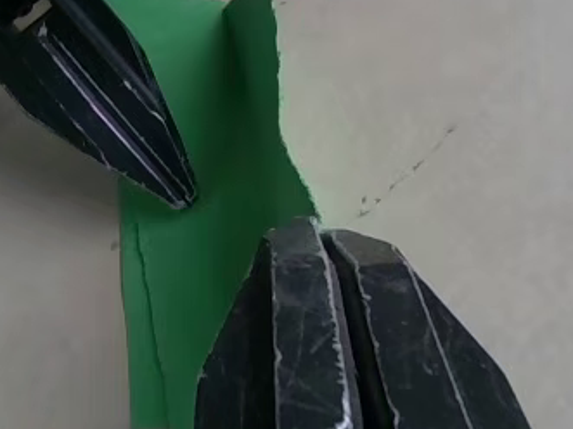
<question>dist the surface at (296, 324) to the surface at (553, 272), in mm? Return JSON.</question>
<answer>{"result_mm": 84}</answer>
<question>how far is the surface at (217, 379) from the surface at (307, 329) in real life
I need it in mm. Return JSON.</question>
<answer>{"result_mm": 10}</answer>
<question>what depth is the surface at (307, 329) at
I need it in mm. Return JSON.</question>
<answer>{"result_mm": 69}</answer>
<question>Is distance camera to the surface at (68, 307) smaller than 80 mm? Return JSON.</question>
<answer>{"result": false}</answer>
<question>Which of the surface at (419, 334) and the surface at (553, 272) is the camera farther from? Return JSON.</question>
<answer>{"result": "surface at (553, 272)"}</answer>
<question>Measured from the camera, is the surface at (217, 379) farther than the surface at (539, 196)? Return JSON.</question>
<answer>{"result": false}</answer>
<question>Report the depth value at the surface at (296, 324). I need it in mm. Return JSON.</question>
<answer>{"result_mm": 69}</answer>
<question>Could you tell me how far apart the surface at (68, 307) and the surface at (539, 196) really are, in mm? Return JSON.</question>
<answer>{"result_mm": 113}</answer>
